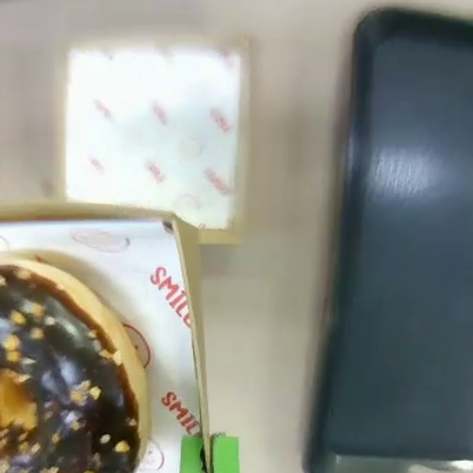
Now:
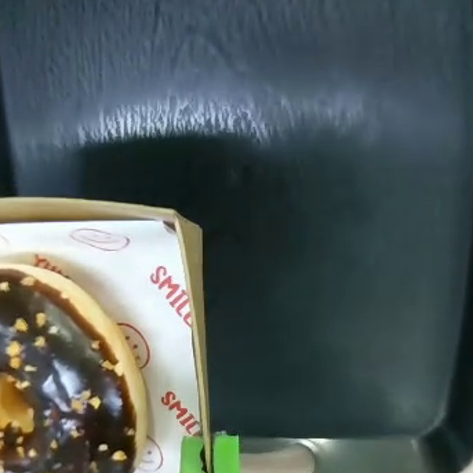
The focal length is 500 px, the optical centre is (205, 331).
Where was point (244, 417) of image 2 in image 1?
[449, 445]
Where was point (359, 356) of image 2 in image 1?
out of view
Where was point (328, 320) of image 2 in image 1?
out of view
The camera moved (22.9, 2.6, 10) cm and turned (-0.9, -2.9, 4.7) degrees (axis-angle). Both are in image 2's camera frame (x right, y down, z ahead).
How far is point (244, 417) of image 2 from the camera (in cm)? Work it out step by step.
Match in image 1: (449, 445)
Lens distortion: too large to triangulate
Estimated depth ≈ 30.5 cm
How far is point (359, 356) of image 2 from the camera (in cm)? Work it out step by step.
Match in image 1: out of view, so can't triangulate
Estimated depth ≈ 27.7 cm
